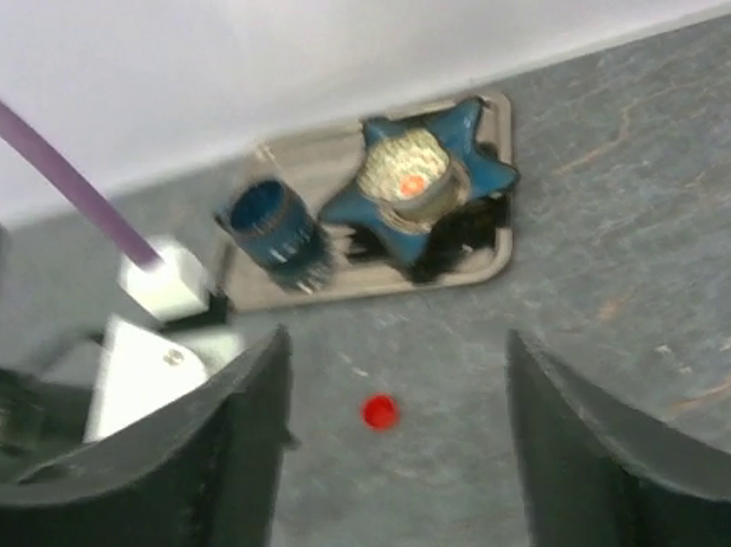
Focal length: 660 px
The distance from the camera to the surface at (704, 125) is 0.610 meters.
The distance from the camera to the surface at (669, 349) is 0.511 meters.
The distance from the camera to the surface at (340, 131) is 0.823 meters.
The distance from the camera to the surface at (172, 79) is 0.818 meters.
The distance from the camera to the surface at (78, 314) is 0.840 meters.
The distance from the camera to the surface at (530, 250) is 0.615 meters.
